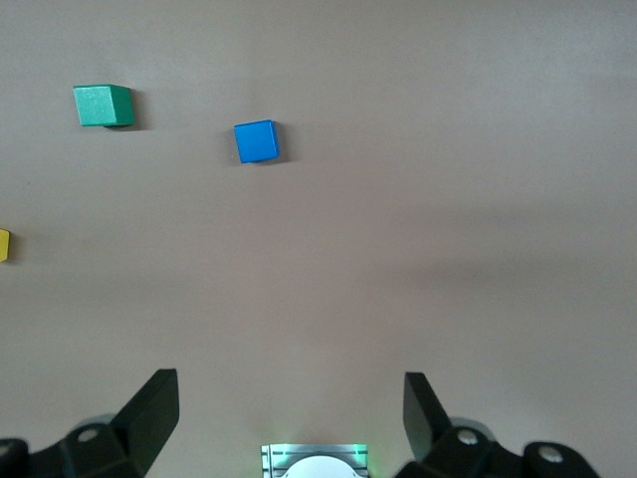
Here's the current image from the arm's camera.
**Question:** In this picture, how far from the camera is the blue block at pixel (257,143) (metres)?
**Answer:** ~0.506 metres.

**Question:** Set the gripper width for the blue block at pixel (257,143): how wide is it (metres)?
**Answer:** ~0.052 metres.

